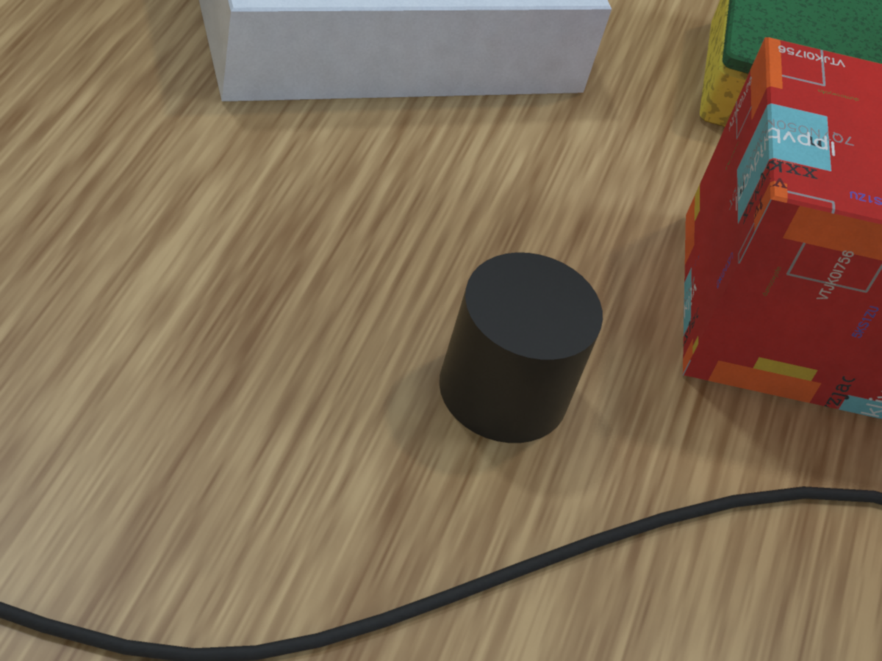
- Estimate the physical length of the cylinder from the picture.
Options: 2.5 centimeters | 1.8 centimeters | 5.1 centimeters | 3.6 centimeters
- 5.1 centimeters
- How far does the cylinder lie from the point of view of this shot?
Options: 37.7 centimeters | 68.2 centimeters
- 37.7 centimeters
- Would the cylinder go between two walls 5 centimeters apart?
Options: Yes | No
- Yes
